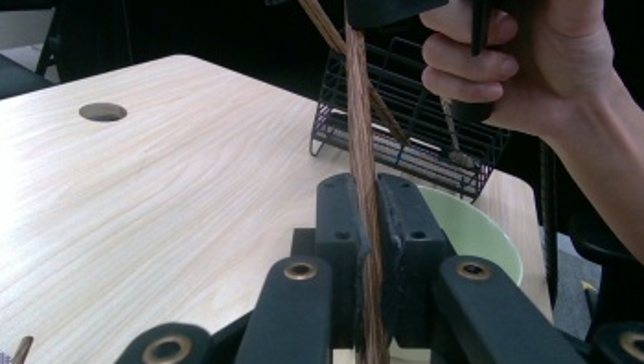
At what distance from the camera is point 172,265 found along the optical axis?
0.303 meters

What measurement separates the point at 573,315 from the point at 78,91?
1.550 meters

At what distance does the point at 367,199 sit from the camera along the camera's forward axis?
97 millimetres

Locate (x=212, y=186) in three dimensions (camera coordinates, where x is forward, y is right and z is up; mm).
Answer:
(395, -108, -5)

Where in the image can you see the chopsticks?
(359, 135)

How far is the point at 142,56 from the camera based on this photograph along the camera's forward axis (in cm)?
150.1

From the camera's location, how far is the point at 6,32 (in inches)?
55.66

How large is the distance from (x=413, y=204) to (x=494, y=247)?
0.228 m

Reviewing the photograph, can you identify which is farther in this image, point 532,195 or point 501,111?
point 532,195

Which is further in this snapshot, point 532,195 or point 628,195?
point 532,195

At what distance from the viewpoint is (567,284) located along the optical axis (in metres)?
1.496

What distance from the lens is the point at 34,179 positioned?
34.5cm

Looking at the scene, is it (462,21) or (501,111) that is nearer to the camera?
(462,21)

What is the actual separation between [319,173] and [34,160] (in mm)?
278

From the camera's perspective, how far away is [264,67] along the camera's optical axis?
124.3 cm

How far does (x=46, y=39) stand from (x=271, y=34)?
1.860 feet

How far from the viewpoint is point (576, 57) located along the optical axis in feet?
0.659

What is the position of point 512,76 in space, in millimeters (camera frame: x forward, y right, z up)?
(229, 111, 61)
